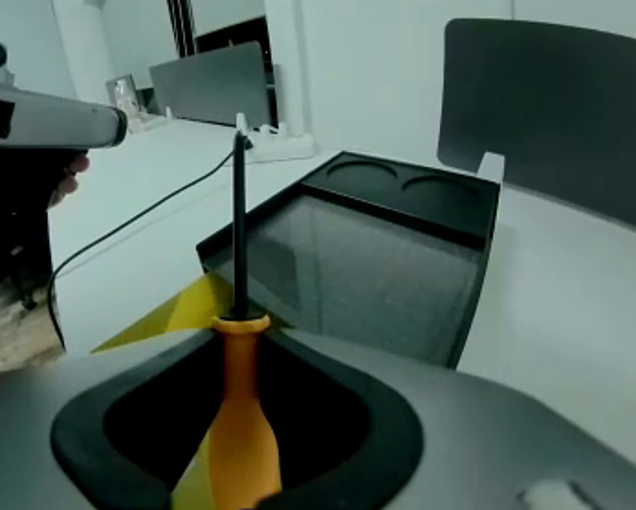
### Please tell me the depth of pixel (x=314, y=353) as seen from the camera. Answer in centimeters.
Approximately 9.4 cm.

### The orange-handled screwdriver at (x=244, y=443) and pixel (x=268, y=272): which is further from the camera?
Pixel (x=268, y=272).

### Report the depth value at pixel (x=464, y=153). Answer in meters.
Approximately 0.433 m.

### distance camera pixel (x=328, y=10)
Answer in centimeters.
Approximately 48.3 cm.

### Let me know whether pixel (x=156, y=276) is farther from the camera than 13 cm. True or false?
True.

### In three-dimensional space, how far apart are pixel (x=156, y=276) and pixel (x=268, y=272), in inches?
Approximately 6.6 in.

